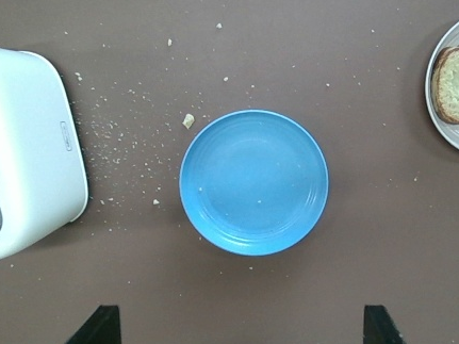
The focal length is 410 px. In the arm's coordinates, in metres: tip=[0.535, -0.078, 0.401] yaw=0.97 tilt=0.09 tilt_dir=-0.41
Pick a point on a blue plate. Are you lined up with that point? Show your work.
Blue plate: at (252, 180)
Where the gripper would land: (257, 153)
Offset right in the picture ≈ -0.007 m
Offset up in the picture ≈ -0.038 m
Picture right, in the arm's axes = (cos(yaw), sin(yaw)) = (cos(0.97), sin(0.97)) = (0.565, 0.825)
Picture up, in the arm's axes = (-sin(yaw), cos(yaw)) = (-0.825, 0.565)
Move = offset right × picture right + offset up × picture up = -0.007 × (0.565, 0.825) + (-0.038) × (-0.825, 0.565) = (0.027, -0.027) m
Goal = tip + move = (0.535, -0.078) + (0.027, -0.027) = (0.562, -0.105) m
Length of the move = √(0.027² + (-0.027)²) = 0.038 m
Lined up (within 0.02 m)? 0.038 ≥ 0.02, so no
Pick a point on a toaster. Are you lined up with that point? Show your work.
Toaster: at (0, 126)
Where the gripper would land: (257, 153)
Offset right in the picture ≈ -0.246 m
Offset up in the picture ≈ 0.057 m
Picture right, in the arm's axes = (cos(yaw), sin(yaw)) = (cos(0.97), sin(0.97)) = (0.565, 0.825)
Picture up, in the arm's axes = (-sin(yaw), cos(yaw)) = (-0.825, 0.565)
Move = offset right × picture right + offset up × picture up = -0.246 × (0.565, 0.825) + 0.057 × (-0.825, 0.565) = (-0.186, -0.171) m
Goal = tip + move = (0.535, -0.078) + (-0.186, -0.171) = (0.349, -0.249) m
Length of the move = √((-0.186)² + (-0.171)²) = 0.253 m
Lined up (within 0.02 m)? 0.253 ≥ 0.02, so no
